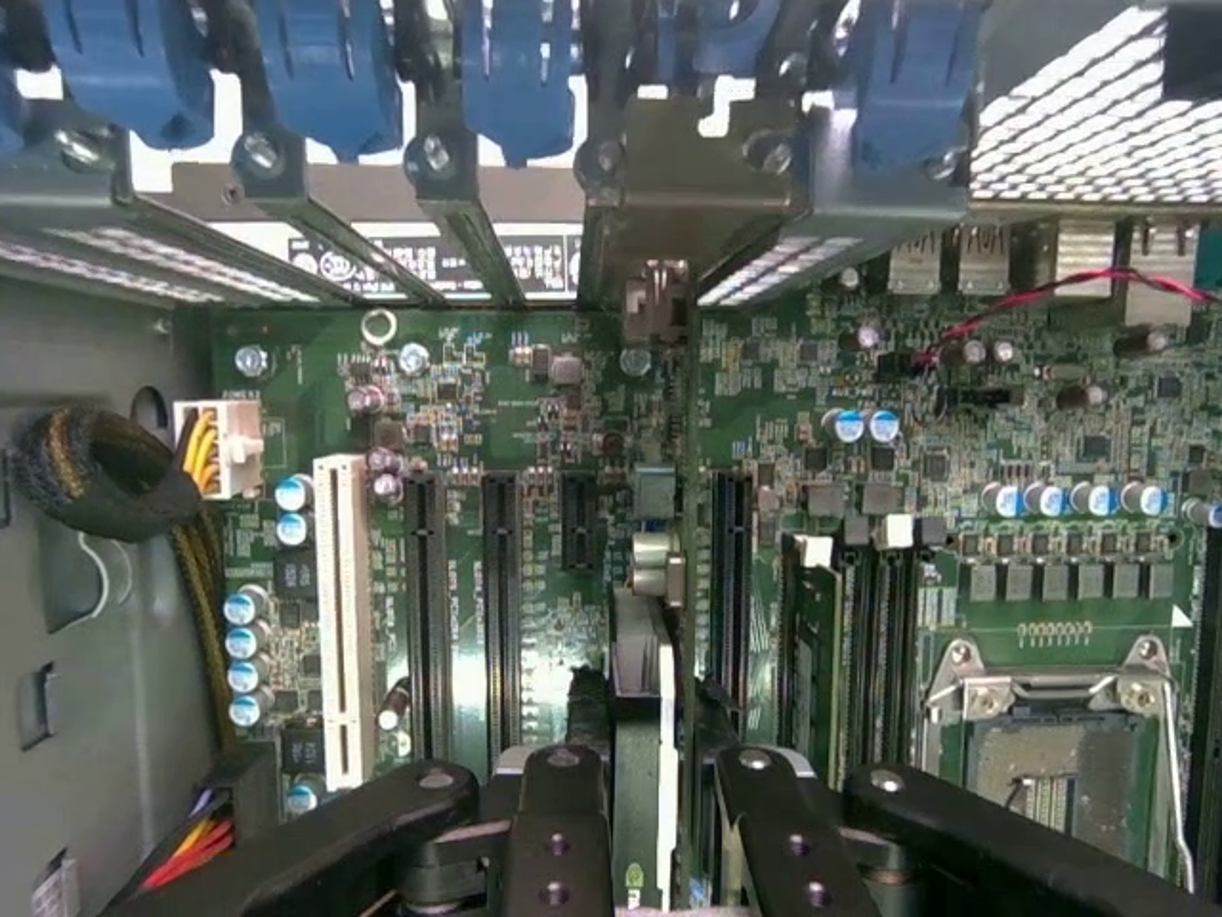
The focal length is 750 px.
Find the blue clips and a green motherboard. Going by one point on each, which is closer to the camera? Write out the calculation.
Blue clips: at (325, 77), depth ~ 7.4 cm
Green motherboard: at (535, 554), depth ~ 20.3 cm
Comparison: 7.4 < 20.3
Closer to the camera: blue clips
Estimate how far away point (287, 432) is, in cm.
19.6
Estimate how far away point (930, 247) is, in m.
0.185
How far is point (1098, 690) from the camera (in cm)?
21.4
